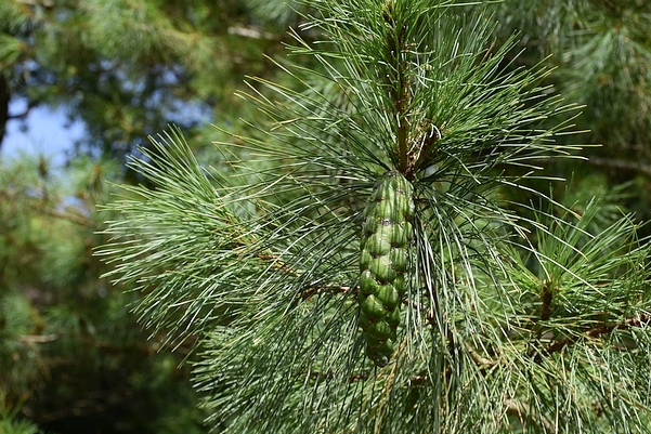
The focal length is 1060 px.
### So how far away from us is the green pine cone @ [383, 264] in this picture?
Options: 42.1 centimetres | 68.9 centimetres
68.9 centimetres

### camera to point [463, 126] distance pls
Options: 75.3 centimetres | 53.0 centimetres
75.3 centimetres

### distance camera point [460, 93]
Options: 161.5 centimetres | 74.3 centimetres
74.3 centimetres

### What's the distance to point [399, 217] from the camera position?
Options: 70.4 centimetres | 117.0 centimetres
70.4 centimetres

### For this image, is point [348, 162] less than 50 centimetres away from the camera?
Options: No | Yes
No

